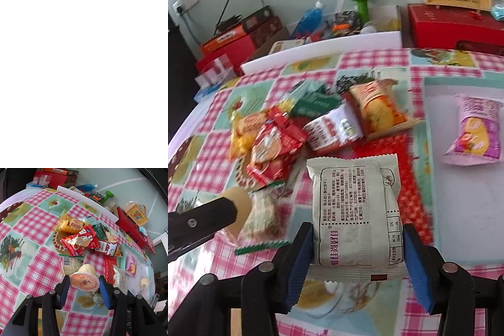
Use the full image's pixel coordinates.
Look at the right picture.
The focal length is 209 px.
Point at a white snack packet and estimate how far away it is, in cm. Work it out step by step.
Pixel: (357, 208)
Opposite edges: (312, 217), (399, 211)
Size in pixels = √((399 - 312)² + (217 - 211)²) = 87 px
Physical size ≈ 4.9 cm
Distance = focal length · physical size / size in pixels = 209 · 4.9 / 87 = 11.8 cm
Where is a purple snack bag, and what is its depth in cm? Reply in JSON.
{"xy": [475, 133], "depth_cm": 17.4}
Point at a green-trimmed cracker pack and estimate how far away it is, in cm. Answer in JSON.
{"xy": [261, 222], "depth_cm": 18.9}
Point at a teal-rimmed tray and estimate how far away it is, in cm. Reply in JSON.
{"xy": [501, 245], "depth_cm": 14.6}
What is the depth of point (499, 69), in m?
0.271
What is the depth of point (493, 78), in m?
0.265
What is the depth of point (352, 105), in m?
0.201
